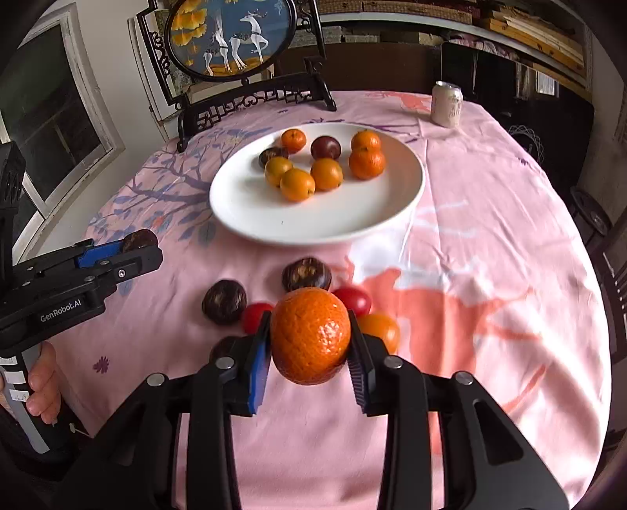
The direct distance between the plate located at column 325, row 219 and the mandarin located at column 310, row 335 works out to 17.5cm.
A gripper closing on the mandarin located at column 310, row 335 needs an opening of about 3.3cm.
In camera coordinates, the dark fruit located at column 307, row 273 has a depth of 19.5cm.
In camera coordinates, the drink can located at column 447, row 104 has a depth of 34.2cm.
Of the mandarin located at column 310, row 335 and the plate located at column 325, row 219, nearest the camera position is the mandarin.
